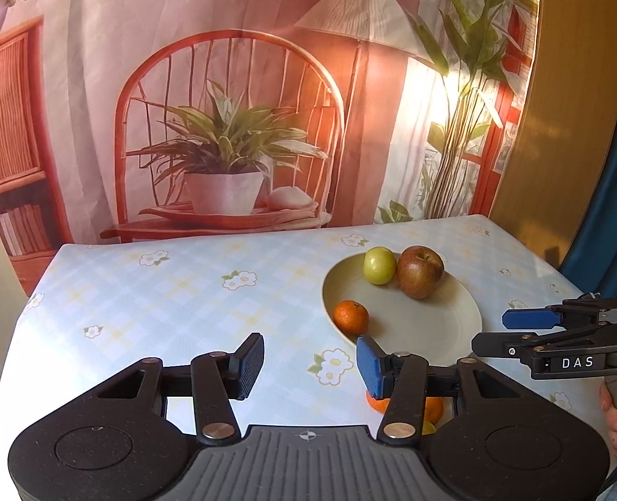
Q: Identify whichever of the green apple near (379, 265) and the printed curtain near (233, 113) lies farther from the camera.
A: The printed curtain is further.
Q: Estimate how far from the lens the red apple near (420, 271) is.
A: 342 millimeters from the camera.
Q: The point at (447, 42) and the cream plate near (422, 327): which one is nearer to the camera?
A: I'd say the cream plate near (422, 327).
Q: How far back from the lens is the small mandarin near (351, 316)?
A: Maybe 299 millimeters.
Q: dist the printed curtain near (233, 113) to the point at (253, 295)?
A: Straight line: 304 millimeters.
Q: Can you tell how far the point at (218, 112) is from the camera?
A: Somewhere near 453 millimeters.
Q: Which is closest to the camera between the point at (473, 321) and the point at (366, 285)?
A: The point at (473, 321), I think.
